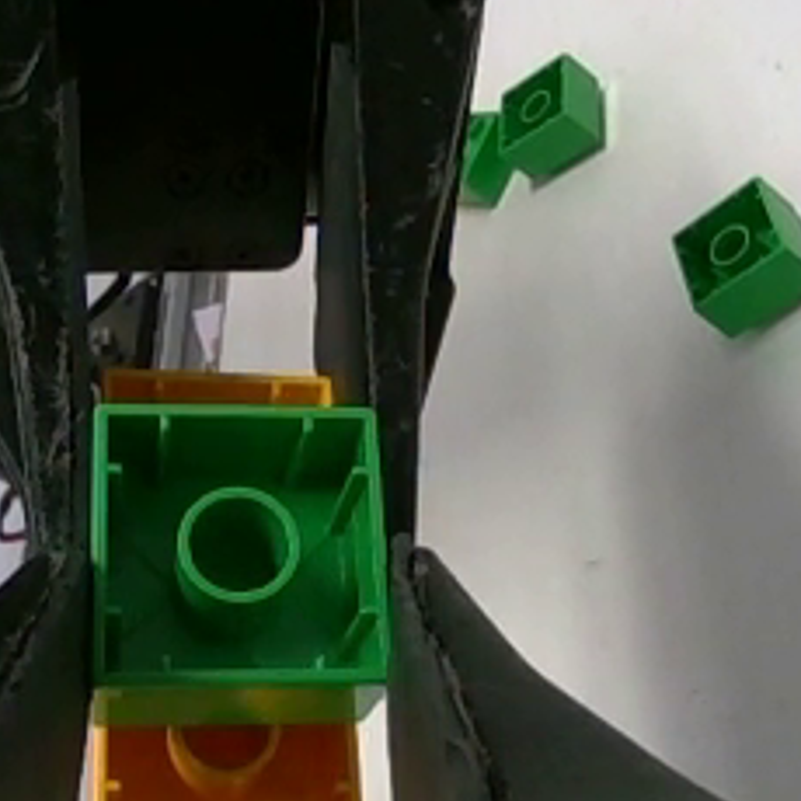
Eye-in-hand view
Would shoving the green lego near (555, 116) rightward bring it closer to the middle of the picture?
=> No
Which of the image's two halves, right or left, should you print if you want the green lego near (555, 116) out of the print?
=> Left
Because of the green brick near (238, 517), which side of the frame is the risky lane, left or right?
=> Left
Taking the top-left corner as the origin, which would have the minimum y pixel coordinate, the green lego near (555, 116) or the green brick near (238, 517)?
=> The green lego
